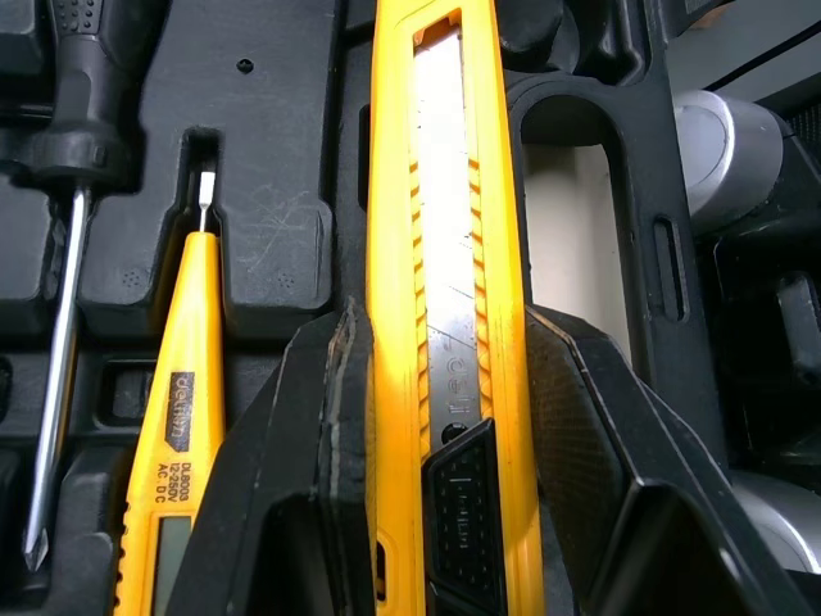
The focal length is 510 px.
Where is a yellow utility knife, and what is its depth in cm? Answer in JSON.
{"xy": [184, 424], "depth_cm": 10.0}
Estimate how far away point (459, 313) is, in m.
0.096
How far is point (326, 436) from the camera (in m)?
0.061
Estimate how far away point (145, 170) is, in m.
0.115
